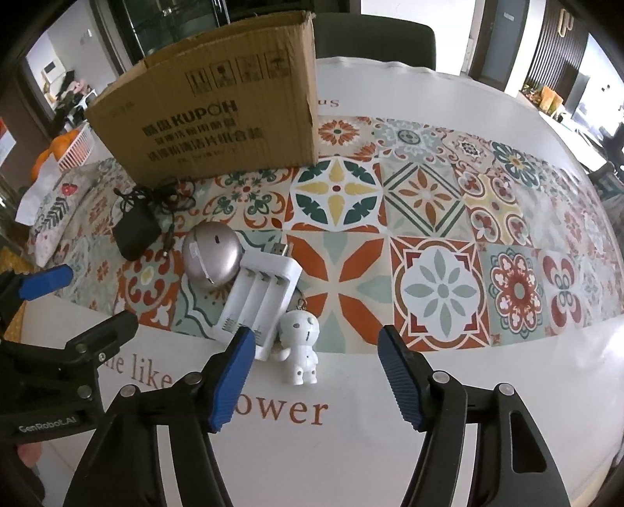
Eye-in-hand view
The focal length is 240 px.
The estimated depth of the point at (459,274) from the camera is 0.182 metres.
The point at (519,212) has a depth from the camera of 0.204 metres.
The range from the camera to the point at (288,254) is 0.198 metres.
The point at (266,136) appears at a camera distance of 0.193 metres.
